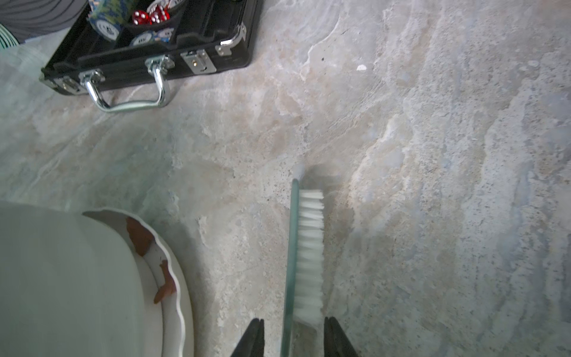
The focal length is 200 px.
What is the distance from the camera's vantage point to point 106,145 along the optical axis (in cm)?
22.3

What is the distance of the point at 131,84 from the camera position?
244 millimetres

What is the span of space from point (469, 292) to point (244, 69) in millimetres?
241

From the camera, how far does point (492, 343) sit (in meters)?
0.104

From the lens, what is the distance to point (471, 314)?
0.110 metres

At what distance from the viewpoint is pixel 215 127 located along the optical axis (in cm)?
19.3

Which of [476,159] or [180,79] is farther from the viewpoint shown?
[180,79]

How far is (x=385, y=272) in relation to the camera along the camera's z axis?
4.89 inches

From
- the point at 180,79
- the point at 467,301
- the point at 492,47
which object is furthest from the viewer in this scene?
the point at 180,79

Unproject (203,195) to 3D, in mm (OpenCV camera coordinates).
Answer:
(-73, 15, 173)

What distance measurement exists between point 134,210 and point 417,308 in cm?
23.4

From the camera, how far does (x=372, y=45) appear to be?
184mm

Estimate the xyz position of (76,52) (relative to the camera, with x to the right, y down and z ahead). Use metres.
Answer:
(-0.272, -0.150, 0.257)

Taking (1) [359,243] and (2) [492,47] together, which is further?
(2) [492,47]

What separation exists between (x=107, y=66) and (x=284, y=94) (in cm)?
21.6

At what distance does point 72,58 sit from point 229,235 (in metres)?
0.306

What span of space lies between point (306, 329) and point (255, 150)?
126 millimetres

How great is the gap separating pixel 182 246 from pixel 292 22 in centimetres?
23.6

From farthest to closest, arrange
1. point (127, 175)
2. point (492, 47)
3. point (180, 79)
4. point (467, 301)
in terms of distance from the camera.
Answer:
point (180, 79)
point (127, 175)
point (492, 47)
point (467, 301)

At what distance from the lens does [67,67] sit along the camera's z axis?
9.61 inches

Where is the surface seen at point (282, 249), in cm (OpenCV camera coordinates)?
(-0.4, 4.8, 14.3)

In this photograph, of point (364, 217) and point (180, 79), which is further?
point (180, 79)

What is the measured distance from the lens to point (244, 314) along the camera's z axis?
0.136 meters
